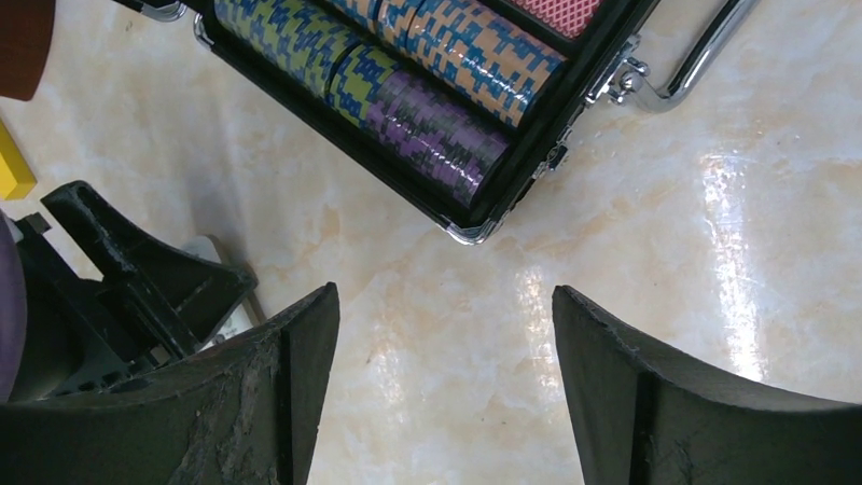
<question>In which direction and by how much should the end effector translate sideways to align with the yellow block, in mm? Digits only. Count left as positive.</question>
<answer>+339</answer>
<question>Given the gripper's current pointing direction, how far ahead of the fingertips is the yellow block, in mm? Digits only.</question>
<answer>183</answer>
